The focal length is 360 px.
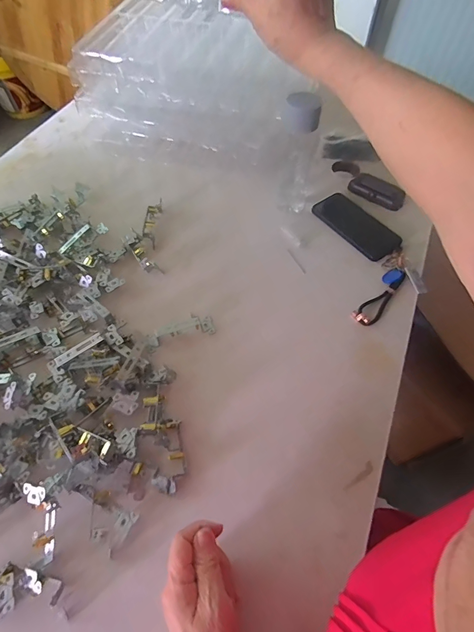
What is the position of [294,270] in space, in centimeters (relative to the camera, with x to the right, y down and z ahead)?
(10.0, -7.9, 62.4)

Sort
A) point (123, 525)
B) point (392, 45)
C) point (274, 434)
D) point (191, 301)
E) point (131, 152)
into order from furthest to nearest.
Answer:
point (392, 45)
point (131, 152)
point (191, 301)
point (274, 434)
point (123, 525)

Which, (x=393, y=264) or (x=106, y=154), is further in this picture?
(x=106, y=154)

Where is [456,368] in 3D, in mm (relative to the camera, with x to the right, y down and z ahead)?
(519, 124, 854)

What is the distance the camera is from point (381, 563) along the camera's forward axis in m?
0.279

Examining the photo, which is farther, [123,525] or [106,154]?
[106,154]

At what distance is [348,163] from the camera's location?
809 millimetres

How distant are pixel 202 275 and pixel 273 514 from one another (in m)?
0.377

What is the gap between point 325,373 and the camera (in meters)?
0.525

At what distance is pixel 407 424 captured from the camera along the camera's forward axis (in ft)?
3.337

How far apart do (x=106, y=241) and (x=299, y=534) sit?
546 mm

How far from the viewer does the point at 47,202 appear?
71.6 centimetres

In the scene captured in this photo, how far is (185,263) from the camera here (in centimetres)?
63.2

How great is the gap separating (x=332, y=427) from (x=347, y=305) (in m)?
0.199

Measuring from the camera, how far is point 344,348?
1.782 feet

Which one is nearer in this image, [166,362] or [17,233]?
[166,362]

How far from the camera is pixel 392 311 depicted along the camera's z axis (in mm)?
579

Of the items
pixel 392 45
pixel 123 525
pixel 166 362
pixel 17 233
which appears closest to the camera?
pixel 123 525

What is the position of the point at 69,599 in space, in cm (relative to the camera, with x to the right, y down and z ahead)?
(-17.7, 29.9, 38.0)

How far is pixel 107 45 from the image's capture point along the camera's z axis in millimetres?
747

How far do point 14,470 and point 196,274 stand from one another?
0.375 metres

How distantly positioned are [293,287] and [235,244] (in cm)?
14.2

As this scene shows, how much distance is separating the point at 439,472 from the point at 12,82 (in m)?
2.928
